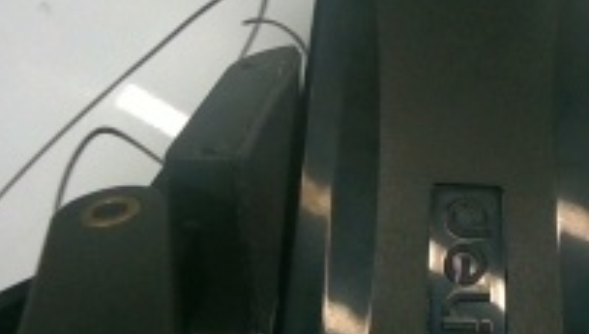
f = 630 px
Prompt: What is the depth value of the black board eraser at (465, 175)? Answer in a sentence.
Response: The distance between the camera and the black board eraser at (465, 175) comes out to 0.079 m.

Prompt: What is the depth value of the spot at (219, 207)? Answer in a sentence.
Response: The distance between the camera and the spot at (219, 207) comes out to 0.073 m.

Prompt: What is the depth value of the spot at (265, 30)? Answer in a sentence.
Response: The distance between the camera and the spot at (265, 30) comes out to 0.135 m.

Prompt: What is the depth value of the spot at (178, 254)? Answer in a sentence.
Response: The distance between the camera and the spot at (178, 254) comes out to 0.070 m.

Prompt: What is the depth value of the spot at (509, 312)? Answer in a sentence.
Response: The distance between the camera and the spot at (509, 312) comes out to 0.072 m.

Prompt: What is the depth value of the spot at (227, 13)? Answer in a sentence.
Response: The distance between the camera and the spot at (227, 13) comes out to 0.138 m.

Prompt: So how far is the spot at (219, 207) from the spot at (509, 312)? Answer in a sentence.
Response: Between the spot at (219, 207) and the spot at (509, 312), the distance is 0.035 m.

